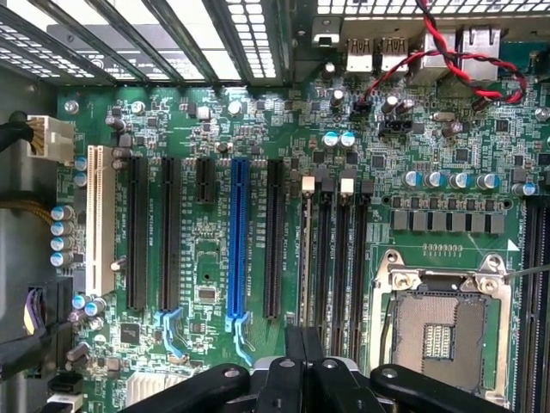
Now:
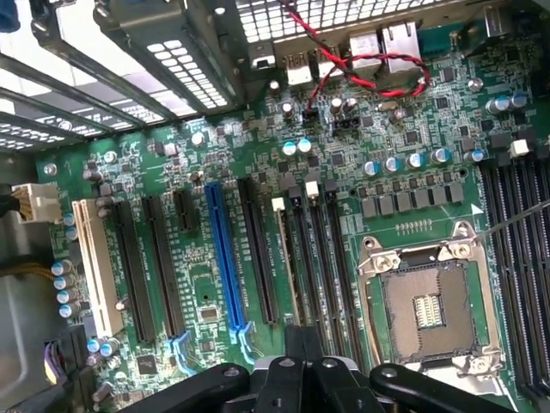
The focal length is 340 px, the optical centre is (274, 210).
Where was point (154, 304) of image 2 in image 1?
[151, 272]
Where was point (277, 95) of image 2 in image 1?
[329, 79]
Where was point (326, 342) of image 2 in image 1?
[323, 350]
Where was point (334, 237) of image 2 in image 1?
[358, 242]
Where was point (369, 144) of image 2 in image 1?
[415, 152]
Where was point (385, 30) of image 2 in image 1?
[466, 32]
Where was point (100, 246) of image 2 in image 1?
[108, 199]
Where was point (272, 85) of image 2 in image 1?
[328, 67]
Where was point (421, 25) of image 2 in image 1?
[505, 35]
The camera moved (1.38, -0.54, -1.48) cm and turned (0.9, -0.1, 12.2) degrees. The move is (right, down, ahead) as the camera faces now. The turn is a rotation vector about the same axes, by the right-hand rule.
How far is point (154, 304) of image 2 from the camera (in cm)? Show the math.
In image 1: (151, 272)
Lens distortion: small
Corrected for the turn = (151, 272) rotated by (-0.9, 0.1, -12.2) degrees = (168, 302)
Disparity in x = 168 − 154 = 14 px
Pixels from centre = 168 − 274 = -106 px
Depth = (focal length × move right − pixels from centre × move ahead) / disparity = (340 × 1.38 − (-106) × (-1.48)) / 14 = (469.2 − 156.88) / 14 = 312.32 / 14 = 22.3 cm
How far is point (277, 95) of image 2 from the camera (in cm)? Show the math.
In image 1: (329, 79)
Lens distortion: small
Corrected for the turn = (329, 79) rotated by (-0.9, 0.1, -12.2) degrees = (301, 76)
Disparity in x = 301 − 277 = 24 px
Pixels from centre = 301 − 274 = 27 px
Depth = (focal length × move right − pixels from centre × move ahead) / disparity = (340 × 1.38 − 27 × (-1.48)) / 24 = (469.2 − (-39.96)) / 24 = 509.16 / 24 = 21.2 cm
